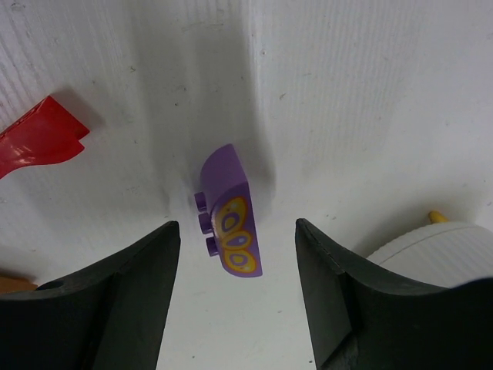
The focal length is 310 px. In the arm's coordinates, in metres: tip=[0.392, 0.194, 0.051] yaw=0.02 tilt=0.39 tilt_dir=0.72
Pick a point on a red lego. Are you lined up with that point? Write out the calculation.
Red lego: pixel (40, 141)
Spot straight below the gripper: (237, 226)
Gap right in the image: about -0.069 m
Gap up in the image: about 0.054 m
Image right, in the arm's axes = (cos(yaw), sin(yaw)) = (cos(0.02), sin(0.02)) = (1.000, 0.020)
Image up, in the arm's axes = (-sin(yaw), cos(yaw)) = (-0.020, 1.000)
Move = gap right * image right + gap up * image up = -0.069 * (1.000, 0.020) + 0.054 * (-0.020, 1.000) = (-0.070, 0.053) m
New position = tip + move = (0.392, 0.194) + (-0.070, 0.053) = (0.322, 0.247) m
Length of the move = sqrt((-0.070)^2 + 0.053^2) = 0.088 m
Lined up (within 0.02 m)? 0.088 >= 0.02, so no
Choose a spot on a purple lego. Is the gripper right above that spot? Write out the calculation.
Purple lego: pixel (229, 220)
Spot straight below the gripper: (237, 226)
Gap right in the image: about -0.006 m
Gap up in the image: about 0.015 m
Image right, in the arm's axes = (cos(yaw), sin(yaw)) = (cos(0.02), sin(0.02)) = (1.000, 0.020)
Image up, in the arm's axes = (-sin(yaw), cos(yaw)) = (-0.020, 1.000)
Move = gap right * image right + gap up * image up = -0.006 * (1.000, 0.020) + 0.015 * (-0.020, 1.000) = (-0.006, 0.015) m
New position = tip + move = (0.392, 0.194) + (-0.006, 0.015) = (0.386, 0.209) m
Length of the move = sqrt((-0.006)^2 + 0.015^2) = 0.016 m
Lined up (within 0.02 m)? 0.016 < 0.02, so yes
